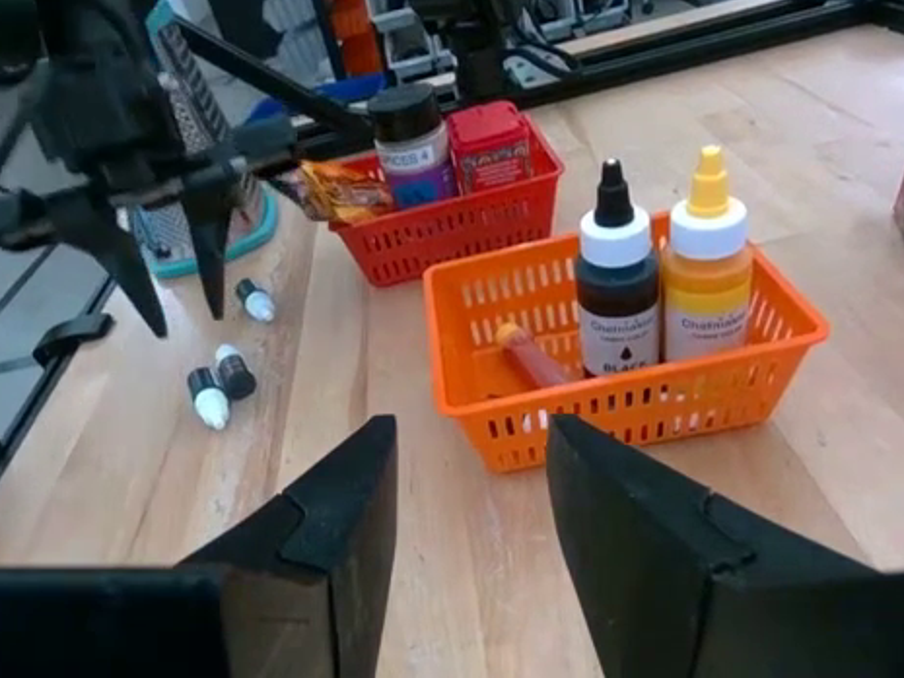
If this photo were flipped vertically, would the yellow bottle seen at x=706, y=259 appear on the left or right side of the gripper? -> Right.
If the yellow bottle seen at x=706, y=259 must leave the photo by the nearest side, which way does it travel, right or left? -> Right.
